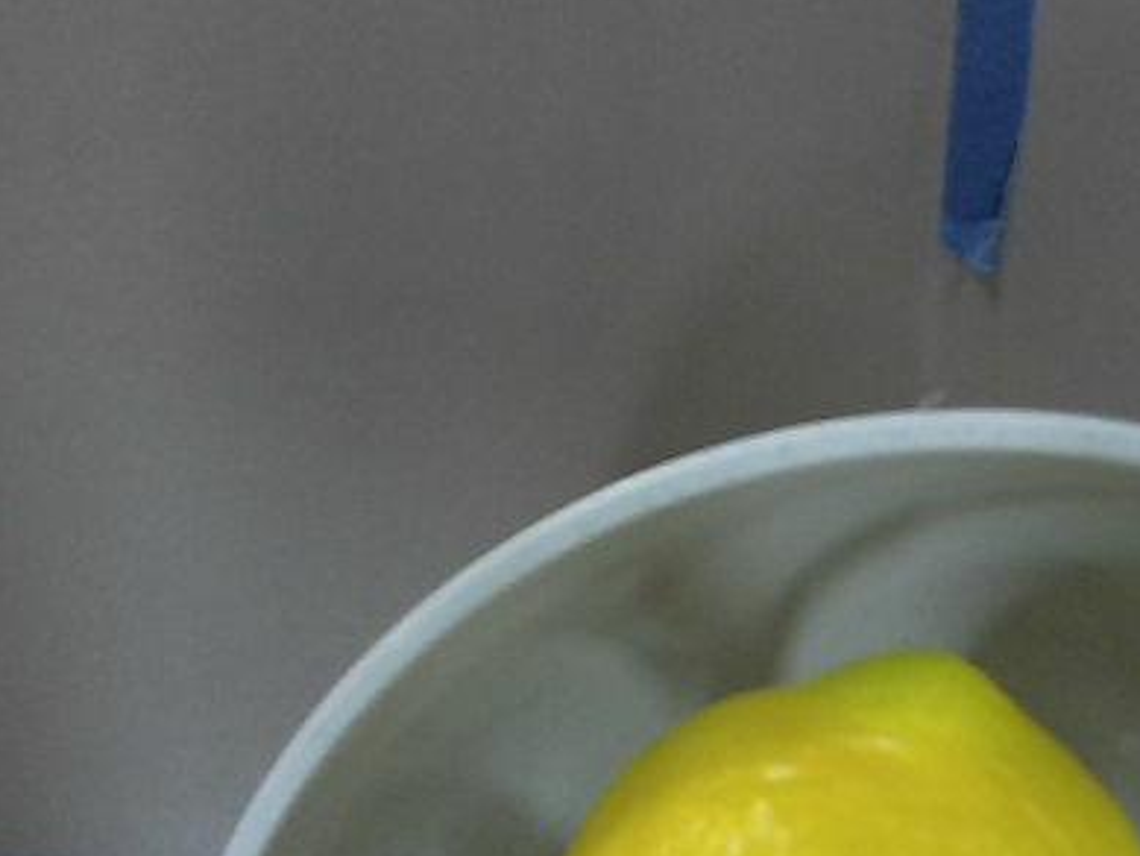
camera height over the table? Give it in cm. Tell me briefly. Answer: The lens's height over the table is 18.9 centimetres.
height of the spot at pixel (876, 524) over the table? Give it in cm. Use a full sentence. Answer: Measured up from the table, the spot at pixel (876, 524) is at 2.1 centimetres.
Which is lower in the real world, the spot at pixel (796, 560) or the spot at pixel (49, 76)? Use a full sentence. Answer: Of the spot at pixel (796, 560) and the spot at pixel (49, 76), the spot at pixel (49, 76) is lower.
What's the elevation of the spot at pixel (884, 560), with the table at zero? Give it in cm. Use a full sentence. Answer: Relative to the table, the height of the spot at pixel (884, 560) is 1.6 centimetres.
